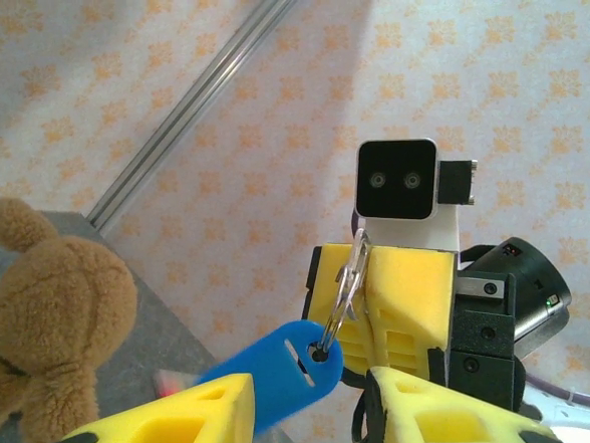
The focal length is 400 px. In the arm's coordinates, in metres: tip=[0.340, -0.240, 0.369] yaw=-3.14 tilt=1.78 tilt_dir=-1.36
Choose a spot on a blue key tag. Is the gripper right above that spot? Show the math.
Blue key tag: at (287, 387)
Spot straight below the gripper: (289, 411)
Gap right in the picture ≈ -0.003 m
Gap up in the picture ≈ 0.002 m
Picture right, in the arm's axes = (cos(yaw), sin(yaw)) = (cos(-3.14), sin(-3.14)) = (-1.000, -0.002)
Picture up, in the arm's axes = (-sin(yaw), cos(yaw)) = (0.002, -1.000)
Move = gap right · picture right + gap up · picture up = -0.003 · (-1.000, -0.002) + 0.002 · (0.002, -1.000) = (0.003, -0.002) m
Target = tip + move = (0.340, -0.240) + (0.003, -0.002) = (0.343, -0.242) m
Length of the move = √(0.003² + (-0.002)²) = 0.004 m
Lined up (within 0.02 m)? 0.004 < 0.02, so yes
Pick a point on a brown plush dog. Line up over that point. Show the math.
Brown plush dog: at (64, 303)
Spot straight below the gripper: (289, 411)
Gap right in the picture ≈ -0.111 m
Gap up in the picture ≈ 0.194 m
Picture right, in the arm's axes = (cos(yaw), sin(yaw)) = (cos(-3.14), sin(-3.14)) = (-1.000, -0.002)
Picture up, in the arm's axes = (-sin(yaw), cos(yaw)) = (0.002, -1.000)
Move = gap right · picture right + gap up · picture up = -0.111 · (-1.000, -0.002) + 0.194 · (0.002, -1.000) = (0.111, -0.194) m
Target = tip + move = (0.340, -0.240) + (0.111, -0.194) = (0.451, -0.434) m
Length of the move = √(0.111² + (-0.194)²) = 0.224 m
Lined up to begin with (within 0.02 m)? 0.224 ≥ 0.02, so no
